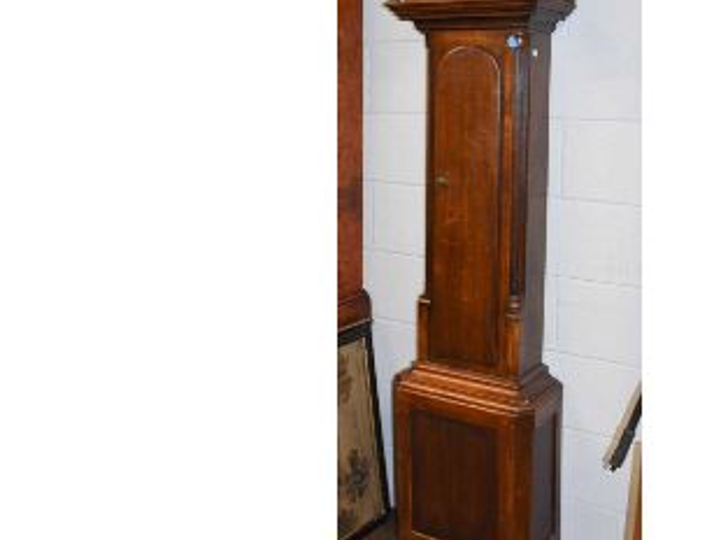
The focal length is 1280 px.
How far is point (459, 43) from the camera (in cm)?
315.3
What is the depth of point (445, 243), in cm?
321.8
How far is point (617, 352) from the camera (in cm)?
324.3
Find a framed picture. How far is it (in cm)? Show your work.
Position in the image: (359, 441)
Edge pixels: (357, 327), (359, 538)
Span in the image = √((359 − 357)² + (538 − 327)²) = 211 px
True span ≈ 58.4 cm
Distance from the camera = focal length × true span ÷ span in the image = 1280 × 58.4 ÷ 211 = 354.3 cm
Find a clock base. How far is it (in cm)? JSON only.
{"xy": [477, 469], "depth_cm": 320.6}
